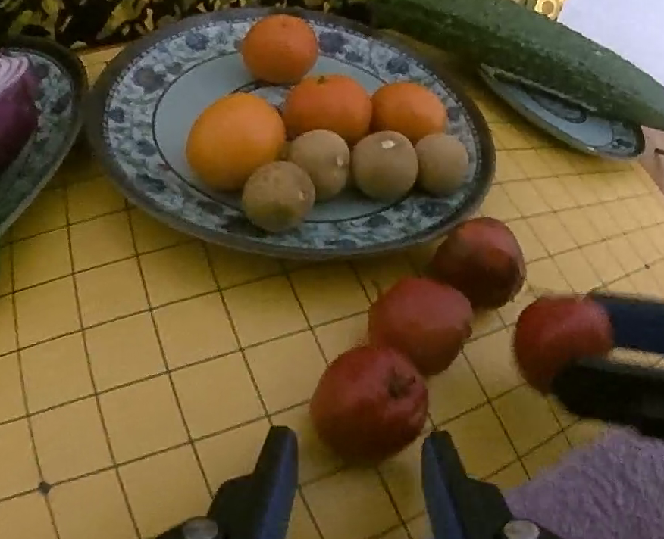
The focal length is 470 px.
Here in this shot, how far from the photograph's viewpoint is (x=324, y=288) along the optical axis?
0.159 m

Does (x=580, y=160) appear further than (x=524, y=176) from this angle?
Yes

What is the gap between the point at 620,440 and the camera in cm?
14.2

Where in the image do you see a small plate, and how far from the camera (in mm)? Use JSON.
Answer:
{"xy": [588, 126], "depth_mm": 276}

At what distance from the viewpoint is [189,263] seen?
15.3 cm

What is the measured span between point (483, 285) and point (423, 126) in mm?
71

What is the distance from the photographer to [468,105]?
0.215 m

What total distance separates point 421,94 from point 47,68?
0.584ft

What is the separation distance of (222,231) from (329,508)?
0.297 ft

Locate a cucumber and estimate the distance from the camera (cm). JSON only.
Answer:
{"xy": [527, 42], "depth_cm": 22.8}

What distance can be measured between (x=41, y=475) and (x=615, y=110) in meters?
0.358

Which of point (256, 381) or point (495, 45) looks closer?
point (256, 381)

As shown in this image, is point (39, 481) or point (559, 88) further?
point (559, 88)

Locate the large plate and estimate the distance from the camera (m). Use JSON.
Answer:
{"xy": [133, 163], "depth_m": 0.157}

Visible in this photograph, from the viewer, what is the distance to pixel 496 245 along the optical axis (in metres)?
0.149

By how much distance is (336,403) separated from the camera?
11.3 cm

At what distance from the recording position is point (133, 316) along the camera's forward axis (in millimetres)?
138

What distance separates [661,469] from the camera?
136 mm

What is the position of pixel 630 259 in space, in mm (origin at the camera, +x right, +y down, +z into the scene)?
(159, -10, 212)

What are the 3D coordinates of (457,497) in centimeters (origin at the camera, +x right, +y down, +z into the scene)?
(2.5, 4.5, 8.1)

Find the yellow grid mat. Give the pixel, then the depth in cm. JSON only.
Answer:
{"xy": [111, 375], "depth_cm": 12.6}
